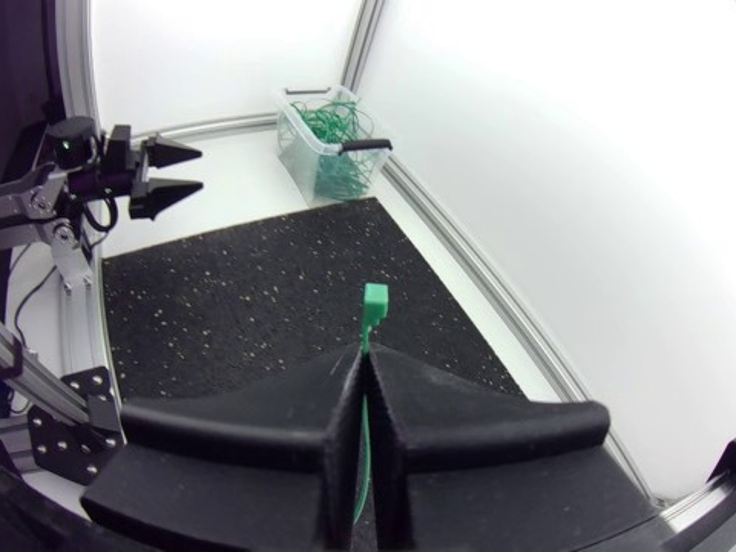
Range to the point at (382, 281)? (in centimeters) Roughly 62.9 cm from the viewpoint.
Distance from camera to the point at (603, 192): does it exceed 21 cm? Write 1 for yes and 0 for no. 1
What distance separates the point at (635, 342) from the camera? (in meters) That's 0.464 m.
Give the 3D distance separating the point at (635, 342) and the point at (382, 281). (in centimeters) It's about 47.8 cm.
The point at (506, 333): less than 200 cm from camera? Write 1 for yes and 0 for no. 1
